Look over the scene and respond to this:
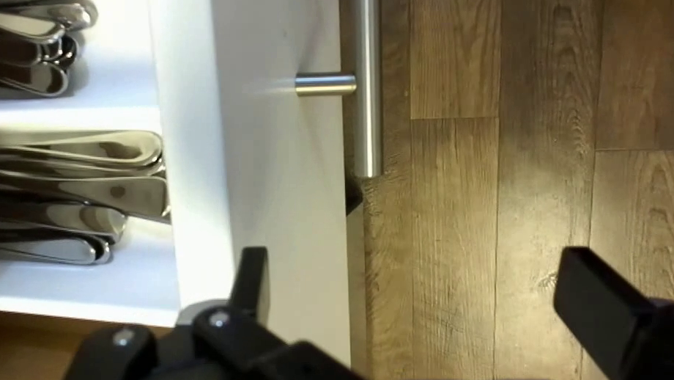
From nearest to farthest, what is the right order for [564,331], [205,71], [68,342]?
[205,71] < [68,342] < [564,331]

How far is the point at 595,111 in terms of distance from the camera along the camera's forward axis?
911 millimetres

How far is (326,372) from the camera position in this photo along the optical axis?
0.292 feet

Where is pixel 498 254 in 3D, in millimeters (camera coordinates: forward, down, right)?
(999, 120, 297)

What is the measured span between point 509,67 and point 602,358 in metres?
0.861

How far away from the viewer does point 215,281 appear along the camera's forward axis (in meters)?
0.173

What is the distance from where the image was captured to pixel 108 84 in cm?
27.2

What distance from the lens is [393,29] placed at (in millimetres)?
966

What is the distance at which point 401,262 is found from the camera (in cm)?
104.9

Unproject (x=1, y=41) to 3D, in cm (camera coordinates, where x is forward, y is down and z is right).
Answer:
(26.6, -7.4, -16.8)

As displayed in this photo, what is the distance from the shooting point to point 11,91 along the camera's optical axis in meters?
0.271

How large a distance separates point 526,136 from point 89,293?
83.1 cm

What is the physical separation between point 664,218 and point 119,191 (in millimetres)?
912

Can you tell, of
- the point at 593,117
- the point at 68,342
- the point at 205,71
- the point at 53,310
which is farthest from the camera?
the point at 593,117

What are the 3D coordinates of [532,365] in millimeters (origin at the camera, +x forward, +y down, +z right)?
(1028, 336, 373)

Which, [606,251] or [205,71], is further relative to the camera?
[606,251]

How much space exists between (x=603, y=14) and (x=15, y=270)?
90.4cm

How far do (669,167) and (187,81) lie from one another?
0.941 meters

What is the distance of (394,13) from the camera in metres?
0.959

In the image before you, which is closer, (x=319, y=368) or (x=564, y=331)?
(x=319, y=368)

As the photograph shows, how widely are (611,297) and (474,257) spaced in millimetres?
903

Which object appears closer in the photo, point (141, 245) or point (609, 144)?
point (141, 245)

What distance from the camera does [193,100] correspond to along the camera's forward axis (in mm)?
163
